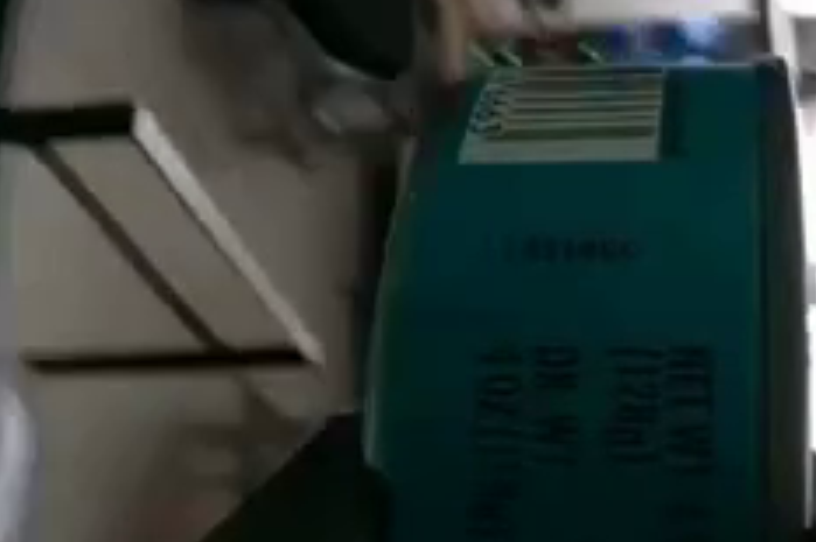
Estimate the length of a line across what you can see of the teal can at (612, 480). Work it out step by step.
Real size: about 3.2 cm
Edge pixels: (386, 480), (803, 480)
Apparent size = 803 - 386 = 417 px
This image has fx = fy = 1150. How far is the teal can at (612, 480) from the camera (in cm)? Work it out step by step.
Depth = focal length * real size / apparent size = 1150 * 3.2 / 417 = 8.8 cm
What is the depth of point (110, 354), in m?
0.488
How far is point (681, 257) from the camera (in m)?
0.091
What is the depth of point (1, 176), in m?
0.556
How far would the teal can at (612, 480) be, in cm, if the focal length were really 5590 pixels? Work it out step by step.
Depth = focal length * real size / apparent size = 5590 * 3.2 / 417 = 42.9 cm
